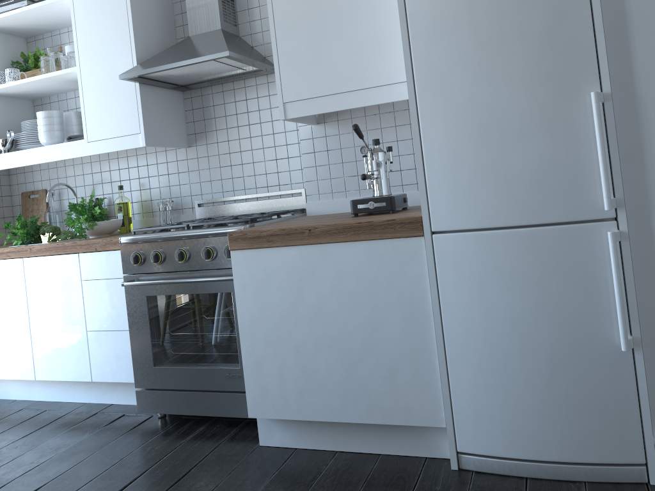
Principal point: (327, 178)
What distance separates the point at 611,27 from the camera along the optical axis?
70.4 inches

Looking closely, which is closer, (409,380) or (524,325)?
(524,325)

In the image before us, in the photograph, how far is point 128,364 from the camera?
9.34ft

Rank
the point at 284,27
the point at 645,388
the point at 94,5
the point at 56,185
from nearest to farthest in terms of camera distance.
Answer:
the point at 645,388
the point at 284,27
the point at 94,5
the point at 56,185

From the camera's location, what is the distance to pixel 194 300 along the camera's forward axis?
8.27 feet

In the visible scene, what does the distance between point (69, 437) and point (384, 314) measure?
1.66 m

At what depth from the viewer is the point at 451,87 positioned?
1.89 meters

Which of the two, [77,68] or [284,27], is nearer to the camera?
[284,27]

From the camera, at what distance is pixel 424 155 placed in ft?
6.37

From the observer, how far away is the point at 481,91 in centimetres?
185

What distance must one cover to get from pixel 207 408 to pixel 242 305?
0.63 m

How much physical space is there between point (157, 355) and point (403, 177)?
4.64 ft

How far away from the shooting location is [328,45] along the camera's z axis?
2.40 m

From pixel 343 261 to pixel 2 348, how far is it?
7.47ft

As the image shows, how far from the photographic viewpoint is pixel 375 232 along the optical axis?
201 cm

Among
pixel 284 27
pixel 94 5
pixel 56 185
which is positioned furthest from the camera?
pixel 56 185

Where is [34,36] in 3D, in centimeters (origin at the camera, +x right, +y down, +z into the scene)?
(-192, -93, 369)

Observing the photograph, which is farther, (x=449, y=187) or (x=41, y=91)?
(x=41, y=91)

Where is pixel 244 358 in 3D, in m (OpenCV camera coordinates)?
(-0.33, 0.71, 2.22)

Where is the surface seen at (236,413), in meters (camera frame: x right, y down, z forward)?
(-0.39, 1.03, 2.45)

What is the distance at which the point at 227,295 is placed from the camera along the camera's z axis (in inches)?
96.8

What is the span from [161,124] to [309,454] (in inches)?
72.1

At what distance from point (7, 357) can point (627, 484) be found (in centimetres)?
307
